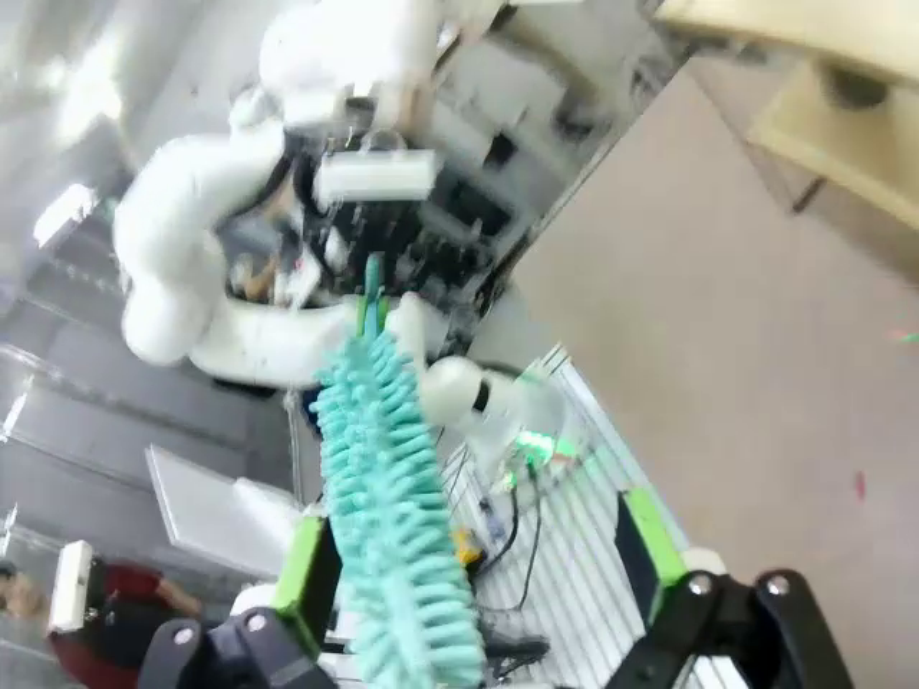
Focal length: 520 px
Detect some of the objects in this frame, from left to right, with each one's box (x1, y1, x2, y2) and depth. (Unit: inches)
- white board: [146, 446, 286, 581]; 31.3 in
- light wooden shelf: [748, 65, 919, 230]; 13.1 in

